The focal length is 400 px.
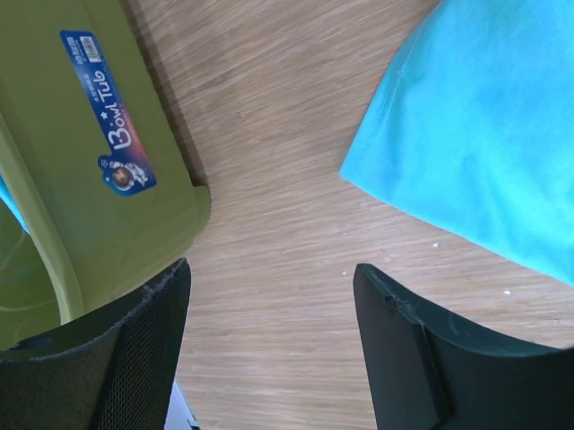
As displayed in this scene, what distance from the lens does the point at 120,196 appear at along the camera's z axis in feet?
0.923

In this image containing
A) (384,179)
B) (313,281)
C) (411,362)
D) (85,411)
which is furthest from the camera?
(313,281)

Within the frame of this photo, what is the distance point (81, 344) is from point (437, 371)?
0.068 metres

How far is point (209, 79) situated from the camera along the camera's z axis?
33.8 cm

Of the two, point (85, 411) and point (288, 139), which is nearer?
point (85, 411)

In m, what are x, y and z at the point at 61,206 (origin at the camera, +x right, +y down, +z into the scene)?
(-0.138, -0.005, 0.240)

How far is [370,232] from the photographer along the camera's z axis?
0.320 m

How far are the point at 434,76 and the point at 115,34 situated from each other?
24.0 cm

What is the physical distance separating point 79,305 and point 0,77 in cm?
14.0

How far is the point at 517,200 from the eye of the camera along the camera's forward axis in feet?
0.852

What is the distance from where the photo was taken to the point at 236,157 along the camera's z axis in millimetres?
353

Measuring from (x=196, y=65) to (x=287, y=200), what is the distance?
13.9 centimetres

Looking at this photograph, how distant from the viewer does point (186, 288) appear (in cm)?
14.3

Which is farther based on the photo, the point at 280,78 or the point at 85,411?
the point at 280,78

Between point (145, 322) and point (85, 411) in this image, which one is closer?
point (85, 411)

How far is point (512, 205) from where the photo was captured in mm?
262

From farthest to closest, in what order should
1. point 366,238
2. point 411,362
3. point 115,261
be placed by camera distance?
point 366,238
point 115,261
point 411,362

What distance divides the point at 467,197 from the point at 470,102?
0.064 metres

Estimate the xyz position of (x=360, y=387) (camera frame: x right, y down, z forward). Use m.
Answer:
(0.071, 0.166, 0.379)

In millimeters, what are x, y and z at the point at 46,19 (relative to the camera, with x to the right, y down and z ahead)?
(-158, -129, 259)

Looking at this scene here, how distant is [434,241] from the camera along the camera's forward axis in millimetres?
299

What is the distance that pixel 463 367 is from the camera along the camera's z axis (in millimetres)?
64

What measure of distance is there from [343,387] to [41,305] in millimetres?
324
